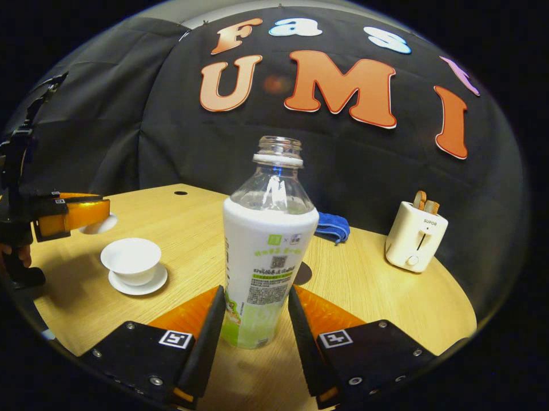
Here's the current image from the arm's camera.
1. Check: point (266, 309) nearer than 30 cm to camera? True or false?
true
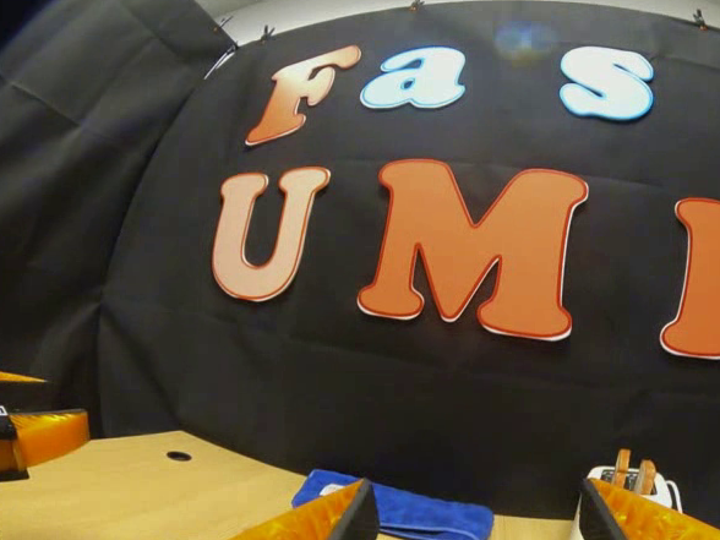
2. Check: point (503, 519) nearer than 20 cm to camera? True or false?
false
